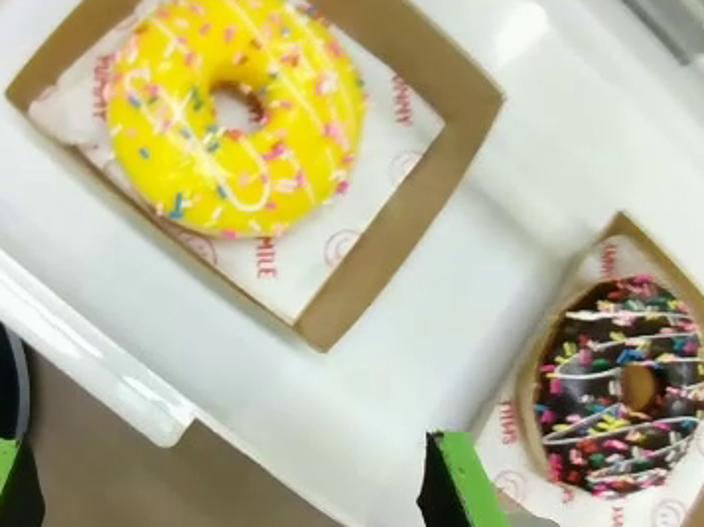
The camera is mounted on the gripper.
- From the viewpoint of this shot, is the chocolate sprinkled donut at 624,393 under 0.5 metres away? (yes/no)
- yes
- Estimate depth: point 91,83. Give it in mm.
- Somewhere near 240 millimetres.
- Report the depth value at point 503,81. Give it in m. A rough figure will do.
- Its depth is about 0.32 metres.
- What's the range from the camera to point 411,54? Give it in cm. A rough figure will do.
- Estimated at 28 centimetres.
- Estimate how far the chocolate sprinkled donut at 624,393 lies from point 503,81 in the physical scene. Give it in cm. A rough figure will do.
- That's roughly 15 centimetres.
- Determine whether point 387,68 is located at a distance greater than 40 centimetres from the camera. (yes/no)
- no
